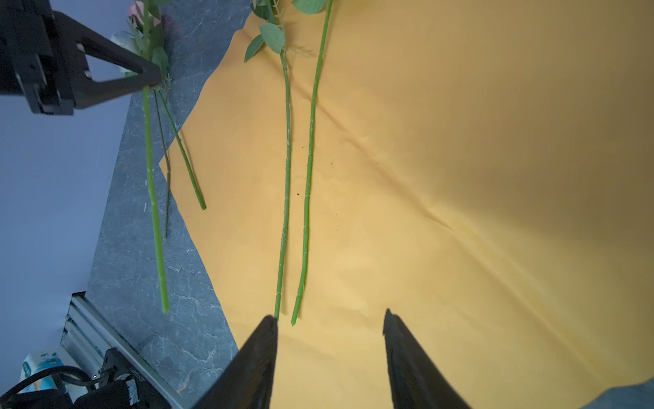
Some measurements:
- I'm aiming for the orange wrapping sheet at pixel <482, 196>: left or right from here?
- Measured against the claw, the orange wrapping sheet at pixel <482, 196> lies right.
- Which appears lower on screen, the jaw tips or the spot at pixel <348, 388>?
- The spot at pixel <348, 388> is lower in the 2D image.
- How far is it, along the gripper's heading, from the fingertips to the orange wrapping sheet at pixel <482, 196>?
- To be level with the orange wrapping sheet at pixel <482, 196>, the gripper must still advance 12.0 centimetres.
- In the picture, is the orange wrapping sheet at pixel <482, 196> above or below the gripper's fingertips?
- The orange wrapping sheet at pixel <482, 196> appears above the gripper's fingertips in the picture.
